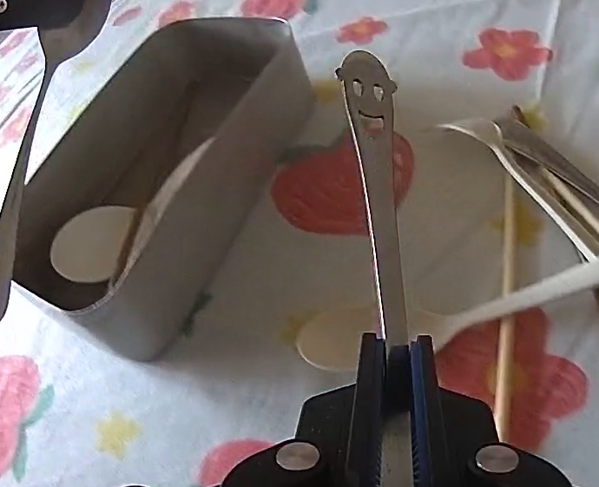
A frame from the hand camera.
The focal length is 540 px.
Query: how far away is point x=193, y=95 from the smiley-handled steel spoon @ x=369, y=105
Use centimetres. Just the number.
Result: 27.0
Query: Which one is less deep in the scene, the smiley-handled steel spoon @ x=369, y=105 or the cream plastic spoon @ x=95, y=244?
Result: smiley-handled steel spoon
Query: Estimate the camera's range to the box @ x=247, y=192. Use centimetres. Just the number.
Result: 29.2
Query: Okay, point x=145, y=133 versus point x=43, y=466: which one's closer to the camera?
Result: point x=43, y=466
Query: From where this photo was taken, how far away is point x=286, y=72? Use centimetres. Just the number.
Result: 29.5
